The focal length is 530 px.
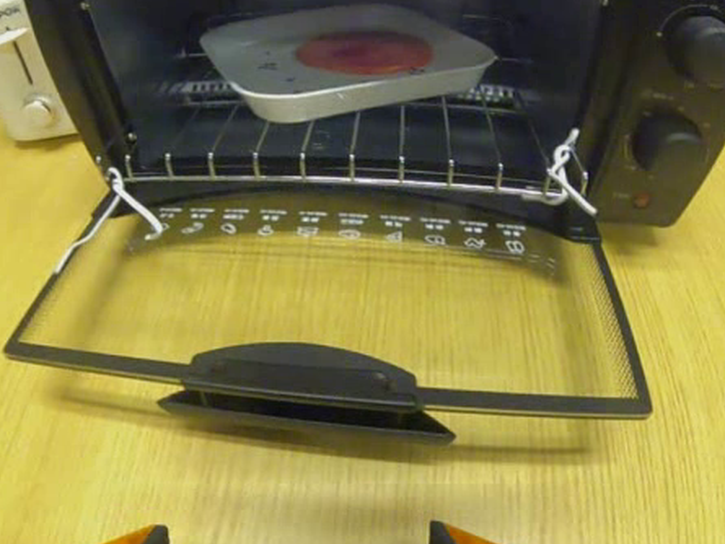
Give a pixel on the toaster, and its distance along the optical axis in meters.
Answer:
[13, 59], 0.298 meters

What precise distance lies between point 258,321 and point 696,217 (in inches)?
12.18

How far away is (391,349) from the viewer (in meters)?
0.236

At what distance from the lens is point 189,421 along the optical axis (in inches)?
8.28

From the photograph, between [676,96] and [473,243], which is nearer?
[676,96]

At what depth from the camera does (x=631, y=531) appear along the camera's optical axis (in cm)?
16.8

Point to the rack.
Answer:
[326, 144]

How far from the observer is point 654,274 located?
277mm

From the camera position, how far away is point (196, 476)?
19.0cm

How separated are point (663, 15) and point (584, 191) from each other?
11.9cm

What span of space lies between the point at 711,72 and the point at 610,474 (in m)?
0.205

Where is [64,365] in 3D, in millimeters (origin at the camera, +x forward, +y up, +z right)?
(182, -41, -118)

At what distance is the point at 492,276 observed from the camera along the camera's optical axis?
27.1 centimetres

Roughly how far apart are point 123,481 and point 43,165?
0.319 meters

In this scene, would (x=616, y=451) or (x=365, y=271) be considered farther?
(x=365, y=271)

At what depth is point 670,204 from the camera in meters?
0.252

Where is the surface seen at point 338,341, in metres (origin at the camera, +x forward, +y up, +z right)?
(0.238, -0.036, -0.011)

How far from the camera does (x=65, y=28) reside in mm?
191

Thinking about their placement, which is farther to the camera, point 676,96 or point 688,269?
point 688,269

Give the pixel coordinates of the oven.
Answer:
(390,62)
